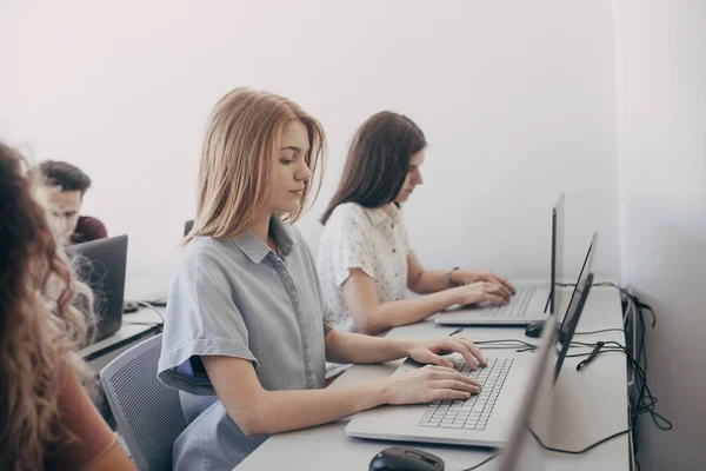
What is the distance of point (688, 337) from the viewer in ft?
7.42

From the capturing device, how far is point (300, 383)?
1426mm

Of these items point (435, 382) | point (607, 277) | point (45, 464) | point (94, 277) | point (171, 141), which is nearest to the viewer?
point (45, 464)

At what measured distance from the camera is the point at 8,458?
0.81m

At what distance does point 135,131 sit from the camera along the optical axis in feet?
9.87

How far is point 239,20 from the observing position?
9.16 ft

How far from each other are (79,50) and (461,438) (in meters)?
2.61

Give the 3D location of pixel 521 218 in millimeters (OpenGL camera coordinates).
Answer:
(608, 61, -2521)

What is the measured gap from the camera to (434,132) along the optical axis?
8.49ft

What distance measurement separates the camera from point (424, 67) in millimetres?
2580

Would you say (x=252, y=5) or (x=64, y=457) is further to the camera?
(x=252, y=5)

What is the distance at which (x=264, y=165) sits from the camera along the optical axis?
1.35m

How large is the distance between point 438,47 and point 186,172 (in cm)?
117

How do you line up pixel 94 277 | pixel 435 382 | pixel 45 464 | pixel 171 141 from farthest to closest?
1. pixel 171 141
2. pixel 94 277
3. pixel 435 382
4. pixel 45 464

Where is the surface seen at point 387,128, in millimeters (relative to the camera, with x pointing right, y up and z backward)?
(105, 323, -2123)

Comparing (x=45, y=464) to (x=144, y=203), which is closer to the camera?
(x=45, y=464)

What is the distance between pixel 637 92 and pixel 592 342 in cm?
98

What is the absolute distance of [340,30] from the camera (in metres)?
2.67

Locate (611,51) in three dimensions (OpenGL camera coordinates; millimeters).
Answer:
(866, 618, -2350)

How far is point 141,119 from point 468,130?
1.40m

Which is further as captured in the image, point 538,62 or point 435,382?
point 538,62

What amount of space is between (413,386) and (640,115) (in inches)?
57.8

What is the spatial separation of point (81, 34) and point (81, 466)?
2.56 m
